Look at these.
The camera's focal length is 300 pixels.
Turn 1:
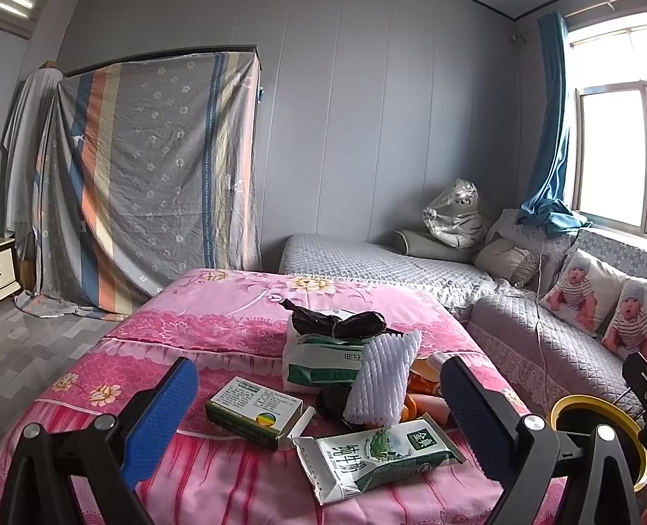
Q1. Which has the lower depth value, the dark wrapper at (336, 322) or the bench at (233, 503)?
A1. the bench

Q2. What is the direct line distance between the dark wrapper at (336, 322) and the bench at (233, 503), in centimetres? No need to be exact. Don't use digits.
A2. twenty-seven centimetres

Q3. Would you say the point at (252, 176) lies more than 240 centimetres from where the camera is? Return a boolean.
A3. false

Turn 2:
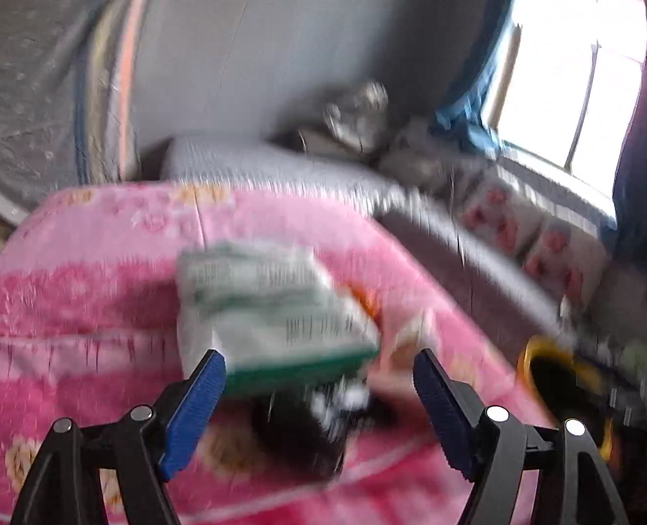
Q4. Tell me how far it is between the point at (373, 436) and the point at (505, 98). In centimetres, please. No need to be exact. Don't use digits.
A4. two hundred forty-eight centimetres

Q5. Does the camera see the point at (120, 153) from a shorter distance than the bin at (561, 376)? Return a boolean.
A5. false

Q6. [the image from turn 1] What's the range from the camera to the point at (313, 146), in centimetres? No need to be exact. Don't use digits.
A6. two hundred four centimetres

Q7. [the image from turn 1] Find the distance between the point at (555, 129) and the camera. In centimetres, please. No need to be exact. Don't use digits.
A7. one hundred forty-seven centimetres

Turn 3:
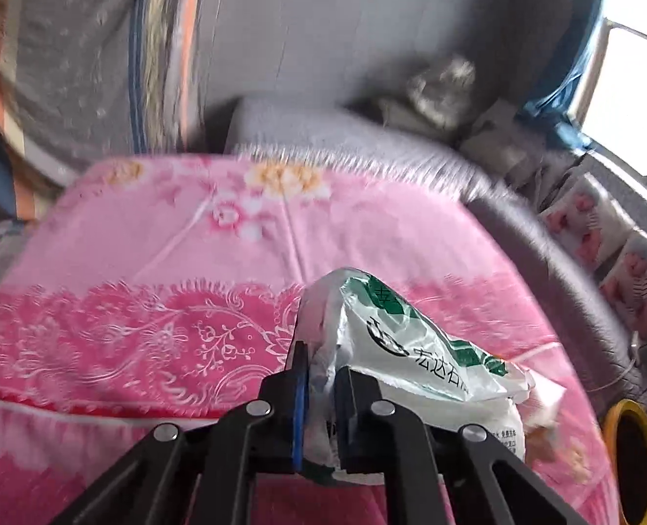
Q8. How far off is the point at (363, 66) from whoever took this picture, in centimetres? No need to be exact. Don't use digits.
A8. one hundred fifty-six centimetres

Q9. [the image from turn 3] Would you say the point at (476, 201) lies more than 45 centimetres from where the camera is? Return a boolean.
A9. true

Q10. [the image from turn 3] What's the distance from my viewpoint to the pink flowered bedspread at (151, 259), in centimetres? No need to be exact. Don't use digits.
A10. twenty-six centimetres

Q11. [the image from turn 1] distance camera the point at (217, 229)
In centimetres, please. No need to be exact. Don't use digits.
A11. one hundred sixty centimetres

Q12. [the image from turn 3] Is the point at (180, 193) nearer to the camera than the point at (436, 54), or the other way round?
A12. the point at (180, 193)

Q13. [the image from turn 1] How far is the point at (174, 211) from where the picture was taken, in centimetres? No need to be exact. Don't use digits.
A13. one hundred fifty-four centimetres

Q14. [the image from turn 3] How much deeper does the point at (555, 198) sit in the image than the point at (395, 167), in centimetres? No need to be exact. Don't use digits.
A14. fifteen centimetres

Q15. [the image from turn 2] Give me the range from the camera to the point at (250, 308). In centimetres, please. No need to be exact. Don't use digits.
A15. twenty-three centimetres

